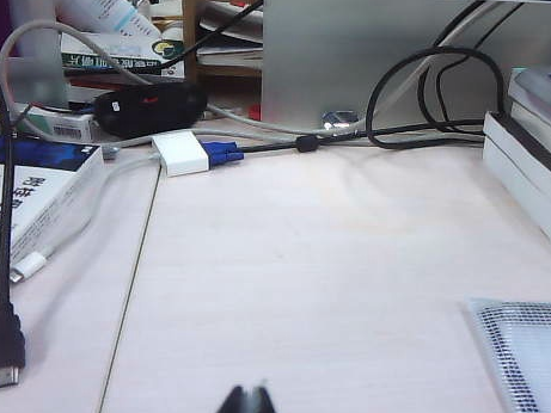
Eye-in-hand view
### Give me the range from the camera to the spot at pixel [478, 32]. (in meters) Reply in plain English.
The range from the camera to the spot at pixel [478, 32] is 0.521 meters.

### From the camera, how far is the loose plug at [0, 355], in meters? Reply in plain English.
The z-distance from the camera to the loose plug at [0, 355] is 0.291 meters.

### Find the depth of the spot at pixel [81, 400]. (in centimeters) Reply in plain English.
The distance between the lens and the spot at pixel [81, 400] is 28.3 centimeters.

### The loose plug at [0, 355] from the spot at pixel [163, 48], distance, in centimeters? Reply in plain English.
The real-world distance between the loose plug at [0, 355] and the spot at pixel [163, 48] is approximately 40.3 centimeters.

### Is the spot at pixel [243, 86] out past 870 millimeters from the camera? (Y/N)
N

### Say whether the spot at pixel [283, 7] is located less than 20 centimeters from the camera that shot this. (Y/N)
N

